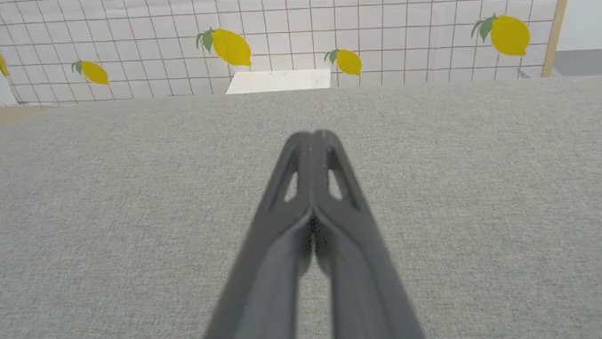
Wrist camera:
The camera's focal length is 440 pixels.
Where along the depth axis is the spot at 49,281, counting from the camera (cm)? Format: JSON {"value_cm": 28.4}
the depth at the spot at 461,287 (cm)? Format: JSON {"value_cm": 24.6}
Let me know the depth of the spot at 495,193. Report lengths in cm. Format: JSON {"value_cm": 29.9}
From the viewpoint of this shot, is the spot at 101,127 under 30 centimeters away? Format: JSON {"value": false}
